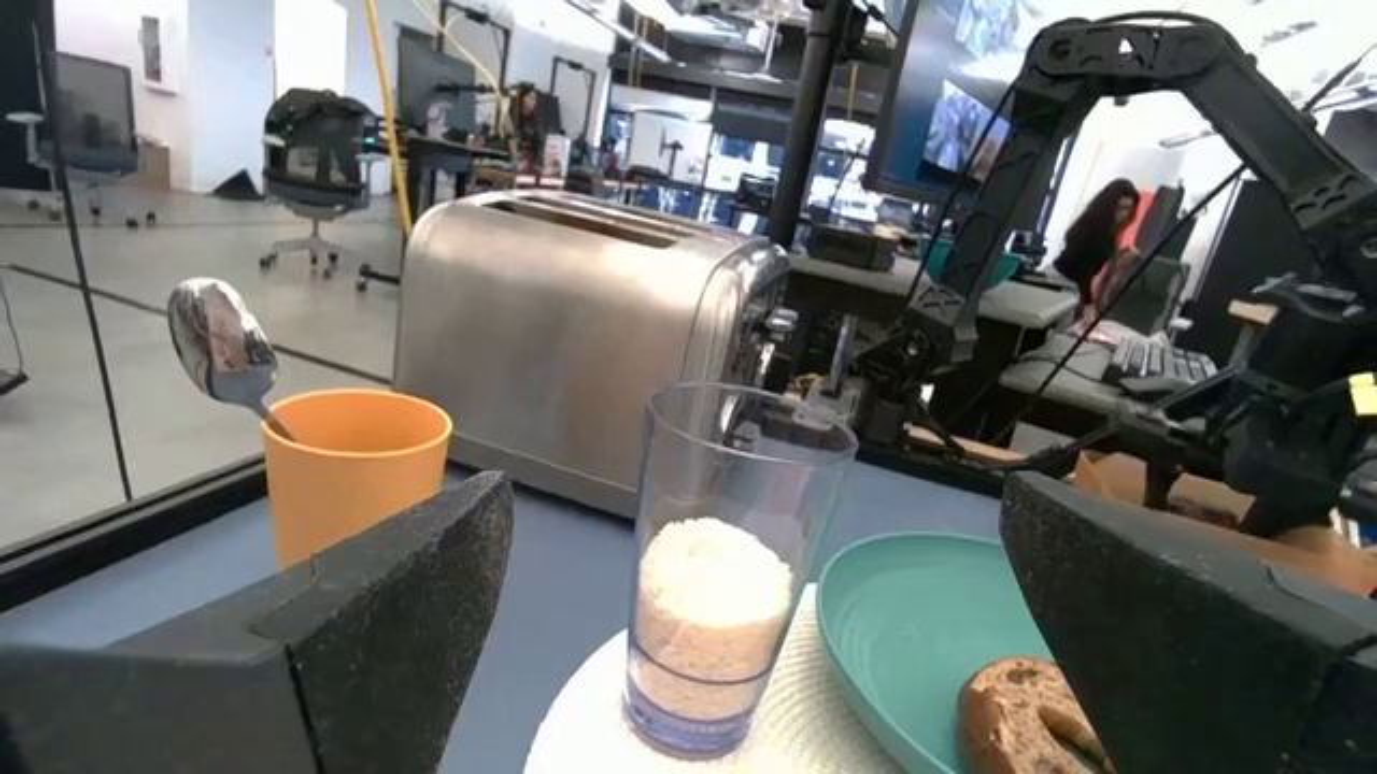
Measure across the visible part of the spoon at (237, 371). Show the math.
True size: about 6.9 cm
Endpoints: (181, 281), (273, 429)
Size in pixels = sqrt((273 - 181)^2 + (429 - 281)^2) = 174 px
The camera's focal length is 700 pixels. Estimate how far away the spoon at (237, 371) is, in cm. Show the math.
Depth = focal length * true size / size in pixels = 700 * 6.9 / 174 = 27.8 cm
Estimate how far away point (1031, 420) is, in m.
0.98
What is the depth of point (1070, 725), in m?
0.31
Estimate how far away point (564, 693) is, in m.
0.33
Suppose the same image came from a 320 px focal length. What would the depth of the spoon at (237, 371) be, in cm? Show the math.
Depth = focal length * true size / size in pixels = 320 * 6.9 / 174 = 12.7 cm
